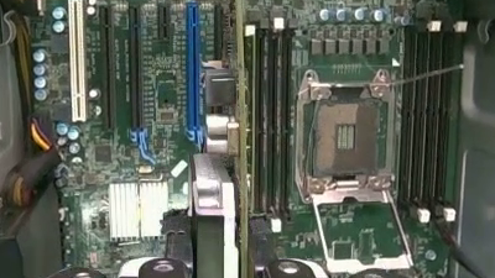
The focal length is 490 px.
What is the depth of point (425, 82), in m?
0.368
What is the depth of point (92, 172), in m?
0.359
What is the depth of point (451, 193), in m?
0.381
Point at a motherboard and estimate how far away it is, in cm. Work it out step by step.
Position in the image: (354, 10)
Edges: (34, 87), (457, 98)
Size in the image = sqrt((457 - 34)^2 + (98 - 87)^2) = 423 px
Actual size: about 31.7 cm
Distance from the camera = focal length * actual size / size in the image = 490 * 31.7 / 423 = 36.7 cm
